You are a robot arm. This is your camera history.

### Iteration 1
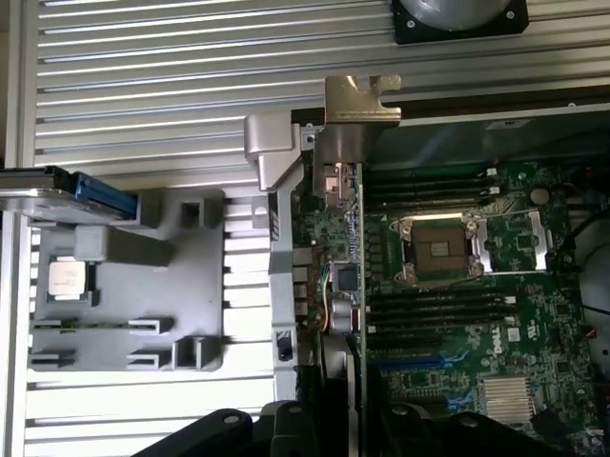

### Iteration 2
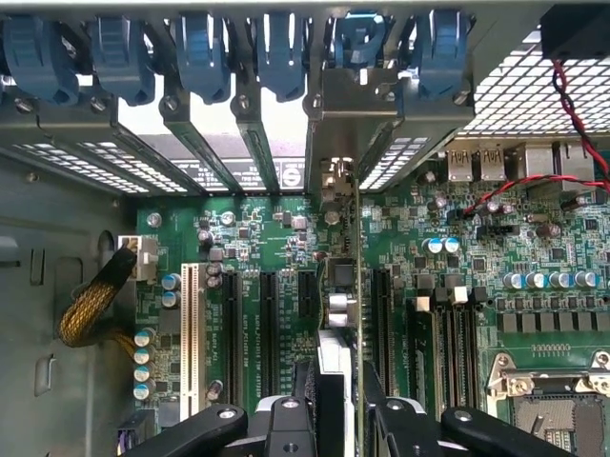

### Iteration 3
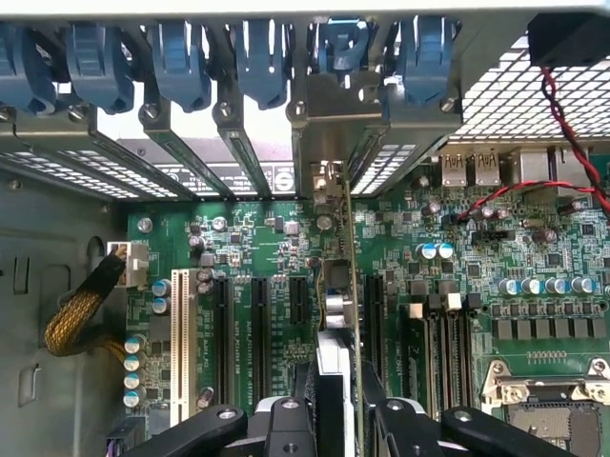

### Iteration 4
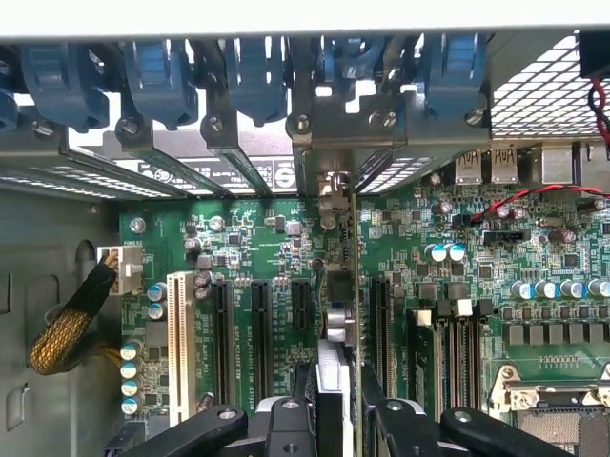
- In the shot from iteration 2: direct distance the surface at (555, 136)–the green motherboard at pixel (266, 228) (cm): 15.5
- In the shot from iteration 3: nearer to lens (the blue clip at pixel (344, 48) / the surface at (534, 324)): blue clip at pixel (344, 48)
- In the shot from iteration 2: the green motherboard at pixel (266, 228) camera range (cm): 21.3
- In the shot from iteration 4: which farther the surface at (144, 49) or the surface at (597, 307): surface at (597, 307)
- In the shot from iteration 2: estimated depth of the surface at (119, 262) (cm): 15.7
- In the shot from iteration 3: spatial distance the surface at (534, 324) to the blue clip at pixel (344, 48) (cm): 18.5
